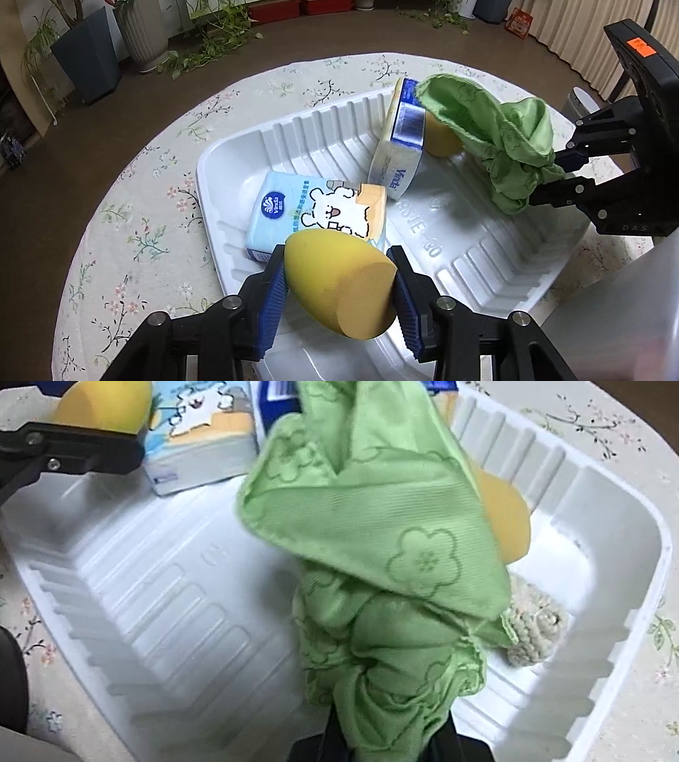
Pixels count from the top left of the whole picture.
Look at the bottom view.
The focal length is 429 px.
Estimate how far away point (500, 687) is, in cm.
14.7
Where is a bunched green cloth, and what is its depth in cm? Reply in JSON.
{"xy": [380, 543], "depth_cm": 8.0}
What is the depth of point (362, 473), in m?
0.083
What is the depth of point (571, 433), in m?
0.209
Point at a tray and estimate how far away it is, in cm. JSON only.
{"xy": [163, 614], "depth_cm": 15.4}
